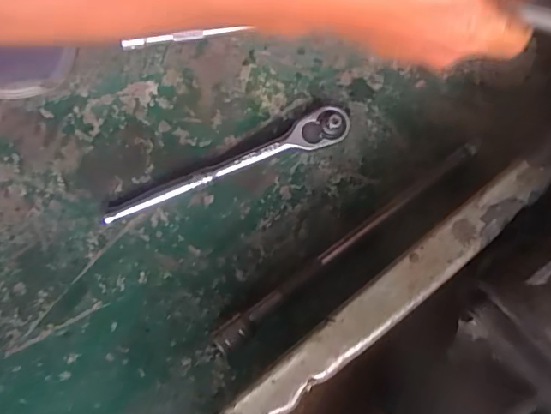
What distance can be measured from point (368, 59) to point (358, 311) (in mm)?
230

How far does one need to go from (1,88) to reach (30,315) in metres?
0.162

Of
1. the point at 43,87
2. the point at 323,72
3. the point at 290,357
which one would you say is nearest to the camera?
the point at 290,357

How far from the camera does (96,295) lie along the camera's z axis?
36.7 centimetres

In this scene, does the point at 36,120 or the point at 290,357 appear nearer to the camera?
the point at 290,357

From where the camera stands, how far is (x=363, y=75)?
1.371 feet

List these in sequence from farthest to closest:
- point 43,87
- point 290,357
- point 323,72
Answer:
1. point 323,72
2. point 43,87
3. point 290,357

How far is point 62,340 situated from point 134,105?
18.2 centimetres

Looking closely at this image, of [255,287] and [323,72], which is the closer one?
[255,287]

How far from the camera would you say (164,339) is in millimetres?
364

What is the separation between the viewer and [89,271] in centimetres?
36.8

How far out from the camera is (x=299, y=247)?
1.270 feet

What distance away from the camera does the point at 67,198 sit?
380mm

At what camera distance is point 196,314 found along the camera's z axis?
36.9cm

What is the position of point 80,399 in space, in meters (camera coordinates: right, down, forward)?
(-0.133, 0.131, 0.351)

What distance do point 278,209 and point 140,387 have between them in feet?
0.520

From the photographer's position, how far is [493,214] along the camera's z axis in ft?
0.953

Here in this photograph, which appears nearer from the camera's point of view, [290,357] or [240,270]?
[290,357]

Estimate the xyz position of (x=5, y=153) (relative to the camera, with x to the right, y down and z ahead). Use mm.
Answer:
(-202, -40, 382)

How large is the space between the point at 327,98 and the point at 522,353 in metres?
0.237

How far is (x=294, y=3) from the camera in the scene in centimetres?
23.0

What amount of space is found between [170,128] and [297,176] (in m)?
0.106

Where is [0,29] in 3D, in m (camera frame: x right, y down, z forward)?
(-0.112, -0.072, 0.206)
